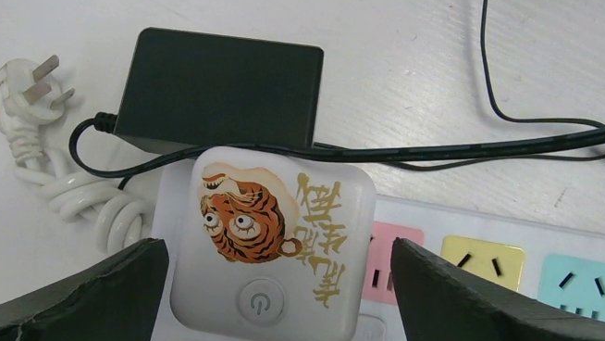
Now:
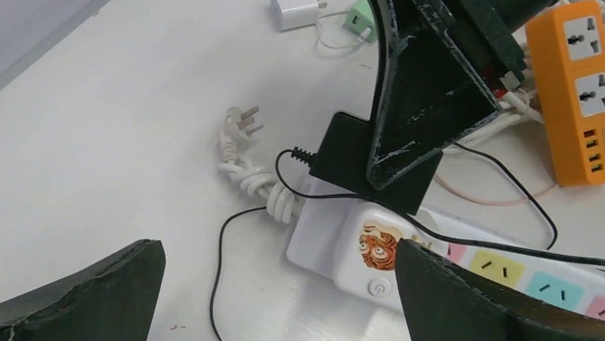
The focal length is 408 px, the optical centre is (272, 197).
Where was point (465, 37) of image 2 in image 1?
moved
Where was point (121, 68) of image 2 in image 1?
out of view
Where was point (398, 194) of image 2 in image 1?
moved
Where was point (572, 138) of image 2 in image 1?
out of view
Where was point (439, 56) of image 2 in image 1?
moved
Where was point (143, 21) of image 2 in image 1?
out of view
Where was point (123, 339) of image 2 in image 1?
on the gripper
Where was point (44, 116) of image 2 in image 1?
out of view
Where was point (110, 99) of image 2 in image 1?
out of view
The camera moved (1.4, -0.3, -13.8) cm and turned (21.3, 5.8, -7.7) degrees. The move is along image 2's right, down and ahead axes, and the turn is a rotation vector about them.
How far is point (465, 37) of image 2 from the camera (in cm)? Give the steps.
Same point in image 1: it moved, so can't triangulate
Depth by eye ≈ 19.1 cm
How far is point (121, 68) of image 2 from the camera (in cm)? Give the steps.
Same point in image 1: out of view, so can't triangulate
Depth by eye ≈ 45.0 cm
